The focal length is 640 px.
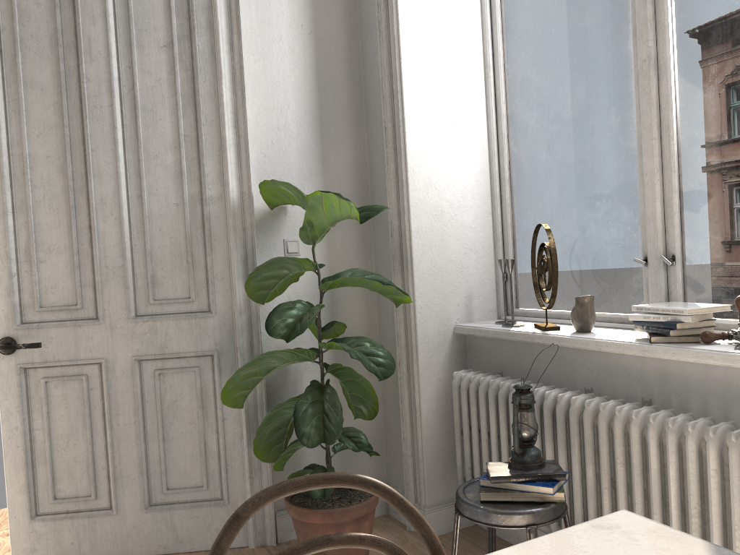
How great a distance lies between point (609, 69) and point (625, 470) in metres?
1.49

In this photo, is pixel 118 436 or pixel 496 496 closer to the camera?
pixel 496 496

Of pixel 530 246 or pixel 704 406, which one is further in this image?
pixel 530 246

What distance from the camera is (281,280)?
9.00ft

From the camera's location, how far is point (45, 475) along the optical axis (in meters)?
2.84

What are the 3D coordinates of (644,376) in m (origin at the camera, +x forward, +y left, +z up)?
(2.13, -0.91, -0.31)

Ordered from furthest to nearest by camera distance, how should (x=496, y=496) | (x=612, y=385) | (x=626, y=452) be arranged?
(x=612, y=385), (x=626, y=452), (x=496, y=496)

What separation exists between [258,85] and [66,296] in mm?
1270

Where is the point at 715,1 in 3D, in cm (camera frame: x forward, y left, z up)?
(207, -112, 91)

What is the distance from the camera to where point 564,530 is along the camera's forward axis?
1.09 metres

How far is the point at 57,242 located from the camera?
2.82m

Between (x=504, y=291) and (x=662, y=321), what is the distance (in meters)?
0.90

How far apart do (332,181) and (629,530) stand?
229cm

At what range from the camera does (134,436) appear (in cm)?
285

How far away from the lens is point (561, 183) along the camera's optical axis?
272 centimetres

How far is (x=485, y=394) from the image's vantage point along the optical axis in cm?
263

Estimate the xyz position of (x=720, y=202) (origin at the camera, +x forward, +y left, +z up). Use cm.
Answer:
(210, -115, 26)

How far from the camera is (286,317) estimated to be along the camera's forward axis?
8.03ft

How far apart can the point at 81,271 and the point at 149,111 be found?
0.77 metres

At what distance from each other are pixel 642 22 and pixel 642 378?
1244 millimetres

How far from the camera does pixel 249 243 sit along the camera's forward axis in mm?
2861

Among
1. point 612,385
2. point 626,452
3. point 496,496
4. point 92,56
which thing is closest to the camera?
point 496,496

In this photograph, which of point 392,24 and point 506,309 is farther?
point 506,309
